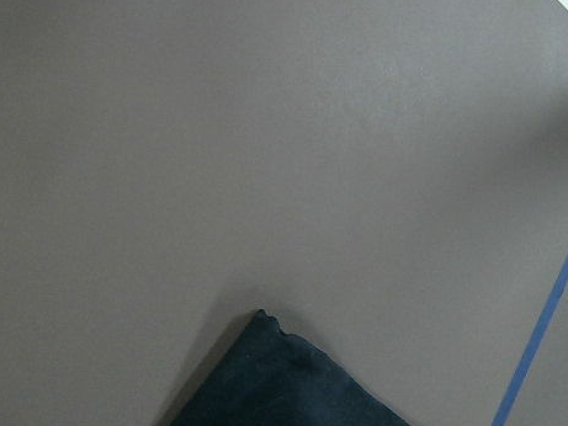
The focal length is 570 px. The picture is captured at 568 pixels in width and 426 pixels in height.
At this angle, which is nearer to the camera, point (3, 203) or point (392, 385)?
point (3, 203)

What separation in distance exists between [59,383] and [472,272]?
233 mm

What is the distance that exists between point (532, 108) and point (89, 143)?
0.901ft

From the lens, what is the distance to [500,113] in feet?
1.162

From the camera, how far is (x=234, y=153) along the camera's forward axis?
0.280 metres

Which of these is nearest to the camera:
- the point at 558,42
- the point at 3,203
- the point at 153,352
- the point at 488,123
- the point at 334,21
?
the point at 3,203

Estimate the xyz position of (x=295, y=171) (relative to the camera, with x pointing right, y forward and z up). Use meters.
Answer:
(0.006, 0.292, 0.021)

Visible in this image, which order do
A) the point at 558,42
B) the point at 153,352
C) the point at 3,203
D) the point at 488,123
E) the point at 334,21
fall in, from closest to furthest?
the point at 3,203 → the point at 153,352 → the point at 334,21 → the point at 488,123 → the point at 558,42

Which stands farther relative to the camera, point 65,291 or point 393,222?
point 393,222

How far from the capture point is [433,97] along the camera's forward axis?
33.1 centimetres

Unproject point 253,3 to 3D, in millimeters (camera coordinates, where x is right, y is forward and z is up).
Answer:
(-15, 283, 105)

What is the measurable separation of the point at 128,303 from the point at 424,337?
16.7 cm

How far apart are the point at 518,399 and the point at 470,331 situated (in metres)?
0.062

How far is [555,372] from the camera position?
0.376 m

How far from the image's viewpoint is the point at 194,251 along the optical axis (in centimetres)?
27.2

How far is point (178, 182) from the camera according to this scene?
0.268 m

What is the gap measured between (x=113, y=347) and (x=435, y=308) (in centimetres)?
17.9

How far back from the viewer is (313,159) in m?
0.297

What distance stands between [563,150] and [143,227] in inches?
11.10

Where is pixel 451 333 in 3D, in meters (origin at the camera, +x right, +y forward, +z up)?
(0.099, 0.337, -0.071)

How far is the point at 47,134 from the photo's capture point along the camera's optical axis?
245 millimetres

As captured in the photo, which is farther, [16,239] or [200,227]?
[200,227]

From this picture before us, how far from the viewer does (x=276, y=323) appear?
0.922 ft
